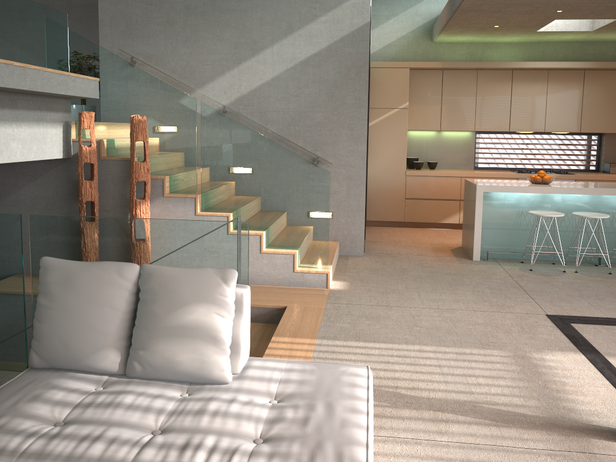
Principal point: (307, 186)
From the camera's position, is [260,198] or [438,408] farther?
[260,198]

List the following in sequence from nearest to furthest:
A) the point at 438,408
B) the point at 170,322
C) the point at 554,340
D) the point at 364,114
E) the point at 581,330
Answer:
the point at 170,322 < the point at 438,408 < the point at 554,340 < the point at 581,330 < the point at 364,114

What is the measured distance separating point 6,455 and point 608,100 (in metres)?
8.66

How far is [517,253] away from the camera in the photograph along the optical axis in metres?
6.21

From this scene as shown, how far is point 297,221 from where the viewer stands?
5.13 m

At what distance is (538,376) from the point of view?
3305 mm

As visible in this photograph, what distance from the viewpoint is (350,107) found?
6.27 m

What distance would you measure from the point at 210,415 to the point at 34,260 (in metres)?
1.75

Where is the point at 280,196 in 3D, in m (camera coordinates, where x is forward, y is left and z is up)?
(5.12, 0.27, -0.10)

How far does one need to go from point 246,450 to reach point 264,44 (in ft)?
17.0

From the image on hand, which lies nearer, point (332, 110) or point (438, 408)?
point (438, 408)

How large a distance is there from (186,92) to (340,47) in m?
1.94

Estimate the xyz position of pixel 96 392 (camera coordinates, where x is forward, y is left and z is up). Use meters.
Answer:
(2.23, 0.89, -0.87)

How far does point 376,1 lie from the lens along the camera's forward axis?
867 cm

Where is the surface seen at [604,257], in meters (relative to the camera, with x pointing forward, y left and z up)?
(6.10, -3.41, -0.81)

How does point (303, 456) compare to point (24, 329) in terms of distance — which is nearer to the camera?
point (303, 456)

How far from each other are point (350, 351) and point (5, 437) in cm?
225

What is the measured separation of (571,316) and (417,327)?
137 cm

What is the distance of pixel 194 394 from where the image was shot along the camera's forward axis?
88.9 inches

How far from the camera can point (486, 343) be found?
150 inches

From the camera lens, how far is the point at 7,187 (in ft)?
17.6

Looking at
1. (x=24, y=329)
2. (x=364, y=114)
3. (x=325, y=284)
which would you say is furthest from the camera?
(x=364, y=114)

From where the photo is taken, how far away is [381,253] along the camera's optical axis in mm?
6577
